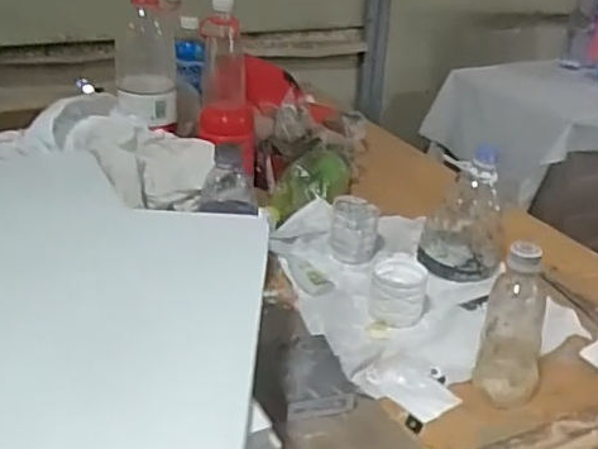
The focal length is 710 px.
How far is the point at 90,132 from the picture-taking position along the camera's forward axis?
0.912m

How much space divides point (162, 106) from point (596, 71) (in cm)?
118.3

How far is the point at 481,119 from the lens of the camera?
1.619 metres

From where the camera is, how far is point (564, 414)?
698 mm

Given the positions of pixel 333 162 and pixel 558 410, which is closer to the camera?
pixel 558 410

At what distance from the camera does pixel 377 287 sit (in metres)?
0.796

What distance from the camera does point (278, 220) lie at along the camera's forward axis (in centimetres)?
98.3

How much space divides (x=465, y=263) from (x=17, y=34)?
3.769 ft

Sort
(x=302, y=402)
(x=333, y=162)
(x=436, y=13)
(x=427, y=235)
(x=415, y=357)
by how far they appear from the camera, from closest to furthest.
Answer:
1. (x=302, y=402)
2. (x=415, y=357)
3. (x=427, y=235)
4. (x=333, y=162)
5. (x=436, y=13)

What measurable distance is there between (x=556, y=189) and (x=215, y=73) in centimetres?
83.3

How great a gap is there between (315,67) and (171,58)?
28.70 inches

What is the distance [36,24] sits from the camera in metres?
1.601

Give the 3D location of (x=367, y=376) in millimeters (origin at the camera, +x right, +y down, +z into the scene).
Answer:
(69, 154, 720)

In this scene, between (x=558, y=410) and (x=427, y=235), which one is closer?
(x=558, y=410)

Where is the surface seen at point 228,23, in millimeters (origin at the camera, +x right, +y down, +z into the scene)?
(-103, -291, 1033)

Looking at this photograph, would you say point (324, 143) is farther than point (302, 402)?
Yes

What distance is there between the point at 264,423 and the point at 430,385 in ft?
0.959

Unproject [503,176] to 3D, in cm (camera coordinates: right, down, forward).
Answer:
(45.3, -10.6, 157.1)

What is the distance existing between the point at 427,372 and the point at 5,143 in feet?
1.999

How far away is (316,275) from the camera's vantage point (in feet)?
2.841

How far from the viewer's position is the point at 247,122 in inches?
40.73

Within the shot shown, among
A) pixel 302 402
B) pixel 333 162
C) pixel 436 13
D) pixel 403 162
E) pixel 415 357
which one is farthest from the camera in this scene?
pixel 436 13

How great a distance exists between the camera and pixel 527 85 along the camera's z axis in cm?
165.2
